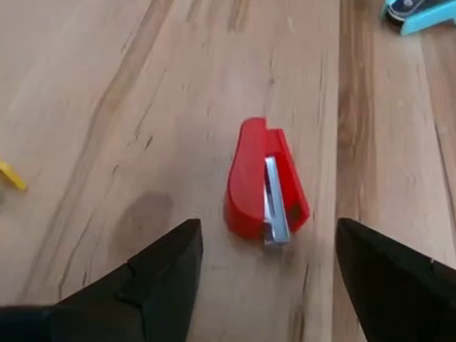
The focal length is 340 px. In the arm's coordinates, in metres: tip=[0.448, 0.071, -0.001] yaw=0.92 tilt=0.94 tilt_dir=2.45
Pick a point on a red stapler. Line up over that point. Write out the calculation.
Red stapler: pixel (264, 196)
Going straight down, the gripper lands at: (273, 231)
Error right in the image ≈ -0.004 m
Error up in the image ≈ 0.006 m
Image right, in the arm's axes = (cos(yaw), sin(yaw)) = (cos(0.92), sin(0.92)) = (0.606, 0.796)
Image up, in the arm's axes = (-sin(yaw), cos(yaw)) = (-0.796, 0.606)
Move = error right × image right + error up × image up = -0.004 × (0.606, 0.796) + 0.006 × (-0.796, 0.606) = (-0.007, 0.000) m
New position = tip + move = (0.448, 0.071) + (-0.007, 0.000) = (0.441, 0.071) m
Length of the move = √((-0.007)² + 0.000²) = 0.007 m
Lined up already (within 0.02 m)? 0.007 < 0.02, so yes
